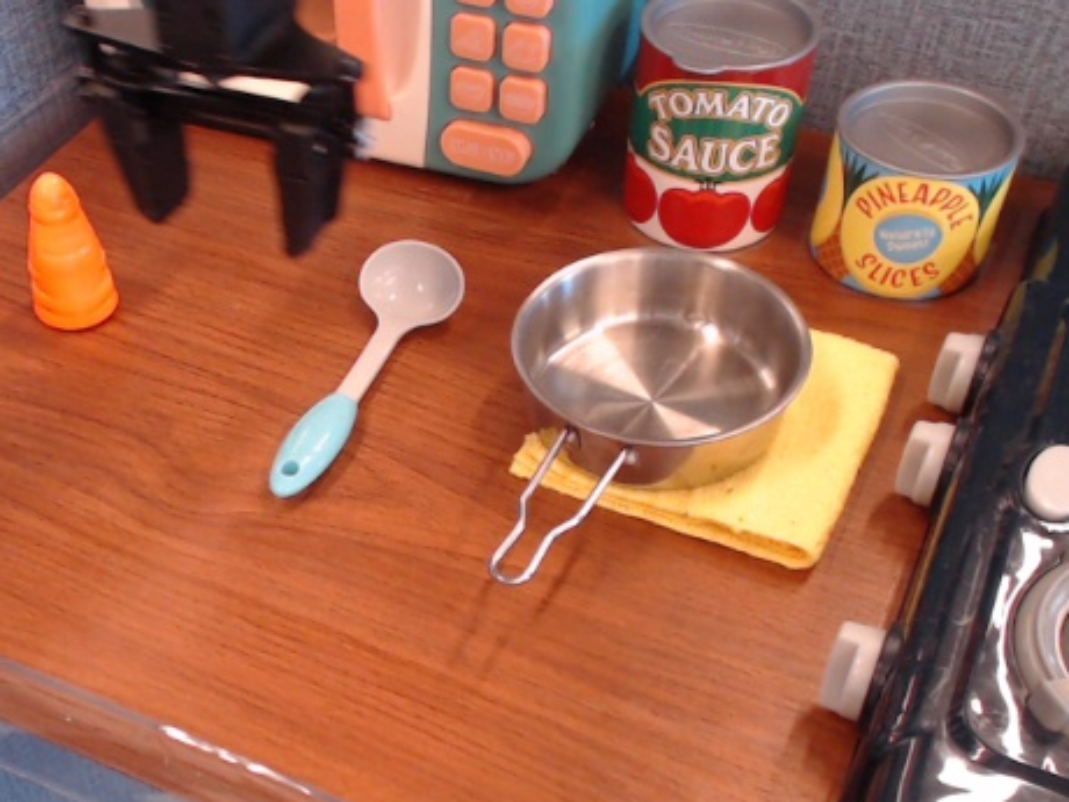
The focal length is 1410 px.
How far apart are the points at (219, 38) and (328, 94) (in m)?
0.037
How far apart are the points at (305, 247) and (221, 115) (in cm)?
4.9
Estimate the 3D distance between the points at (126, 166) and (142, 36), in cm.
4.5
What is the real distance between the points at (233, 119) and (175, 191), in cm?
5.1
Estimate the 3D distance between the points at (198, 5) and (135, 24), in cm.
4.1
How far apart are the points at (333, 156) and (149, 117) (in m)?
0.067
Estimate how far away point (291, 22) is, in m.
0.445
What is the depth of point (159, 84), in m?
0.457
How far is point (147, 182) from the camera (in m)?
0.472
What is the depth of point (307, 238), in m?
0.457
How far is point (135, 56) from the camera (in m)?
0.456
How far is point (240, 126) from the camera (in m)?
0.449
